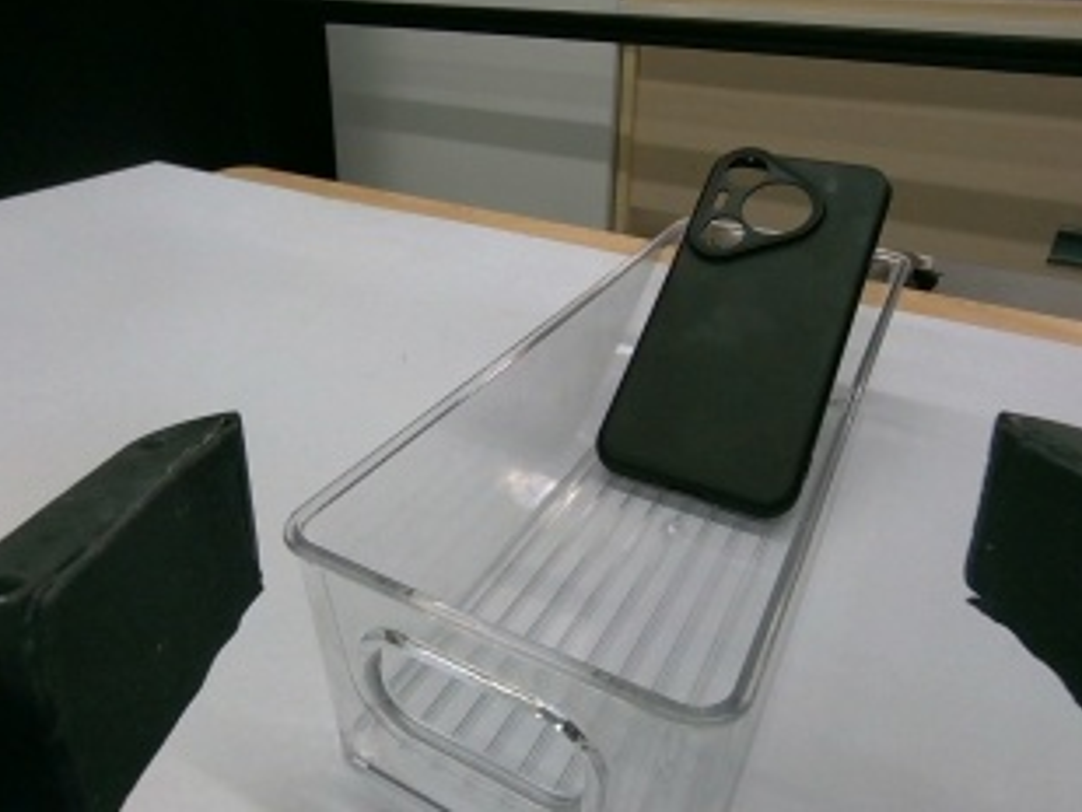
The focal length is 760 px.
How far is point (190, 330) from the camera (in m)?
0.404
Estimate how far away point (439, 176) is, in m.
1.795
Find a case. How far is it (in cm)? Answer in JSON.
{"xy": [747, 334], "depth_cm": 29.8}
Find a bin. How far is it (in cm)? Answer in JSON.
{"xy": [607, 568], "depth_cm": 25.1}
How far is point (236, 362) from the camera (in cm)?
37.4
